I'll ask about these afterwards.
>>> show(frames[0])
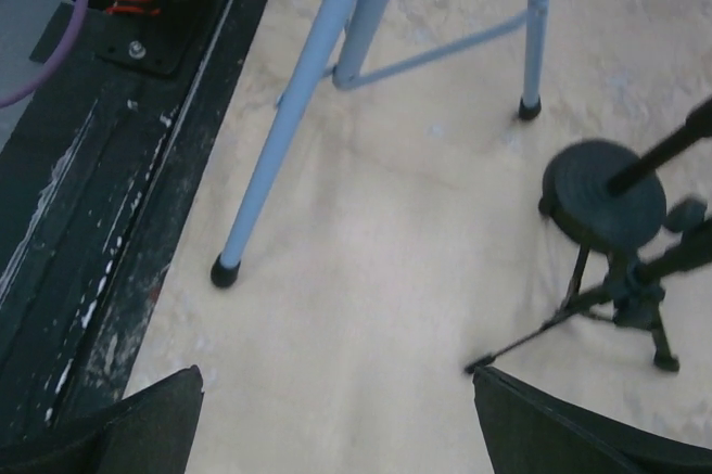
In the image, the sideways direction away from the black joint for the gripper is right.
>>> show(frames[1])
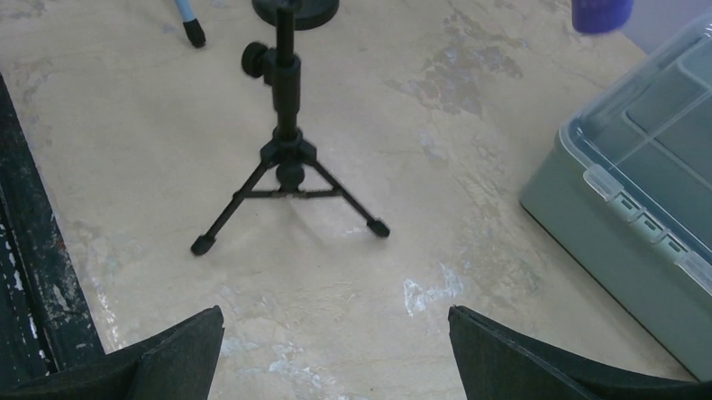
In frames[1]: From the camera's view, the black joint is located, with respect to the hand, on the left.
